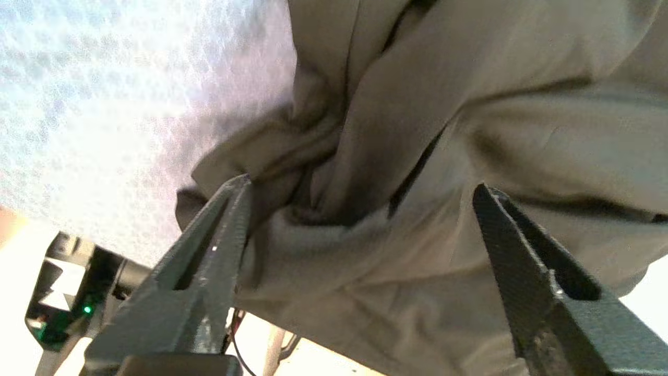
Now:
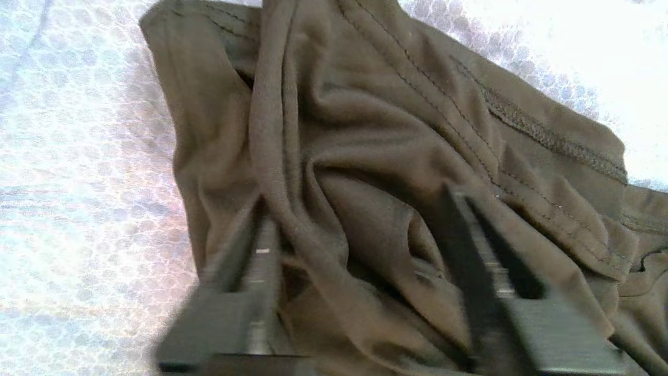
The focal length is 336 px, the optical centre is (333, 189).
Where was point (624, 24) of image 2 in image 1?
out of view
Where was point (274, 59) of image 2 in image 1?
out of view
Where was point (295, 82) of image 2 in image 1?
out of view
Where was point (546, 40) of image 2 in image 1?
out of view
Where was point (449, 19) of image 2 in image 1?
out of view
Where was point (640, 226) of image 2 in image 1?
out of view
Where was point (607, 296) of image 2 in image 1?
out of view
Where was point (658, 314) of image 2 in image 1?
out of view
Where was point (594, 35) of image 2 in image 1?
out of view
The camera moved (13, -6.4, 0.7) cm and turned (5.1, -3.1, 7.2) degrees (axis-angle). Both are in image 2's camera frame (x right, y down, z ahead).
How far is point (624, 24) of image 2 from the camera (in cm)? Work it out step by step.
Same point in image 1: out of view, so can't triangulate
Depth ≈ 19.4 cm
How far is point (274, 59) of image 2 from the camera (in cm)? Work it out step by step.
Same point in image 1: out of view, so can't triangulate
Depth ≈ 12.1 cm
